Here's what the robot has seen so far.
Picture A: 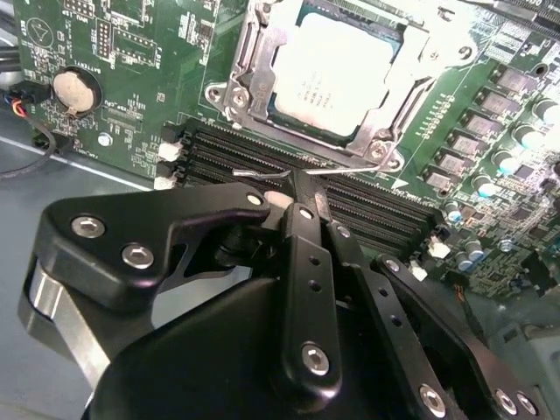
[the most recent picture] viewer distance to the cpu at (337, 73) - 5.8 inches
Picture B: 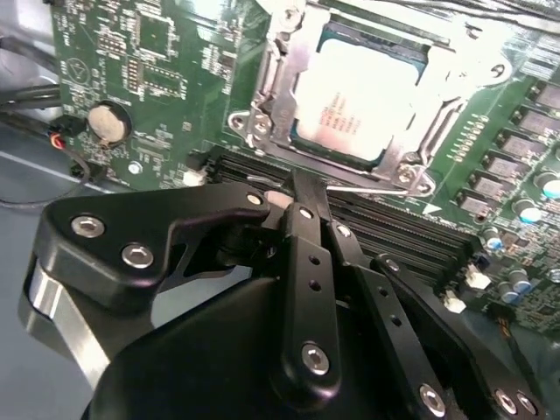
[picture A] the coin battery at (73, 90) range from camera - 6.7 inches
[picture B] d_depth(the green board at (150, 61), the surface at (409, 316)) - 2.1 inches
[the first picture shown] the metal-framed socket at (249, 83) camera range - 6.2 inches
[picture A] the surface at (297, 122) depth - 6.4 inches
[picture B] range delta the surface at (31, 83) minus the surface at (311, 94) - 2.2 inches
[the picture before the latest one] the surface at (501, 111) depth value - 5.8 inches
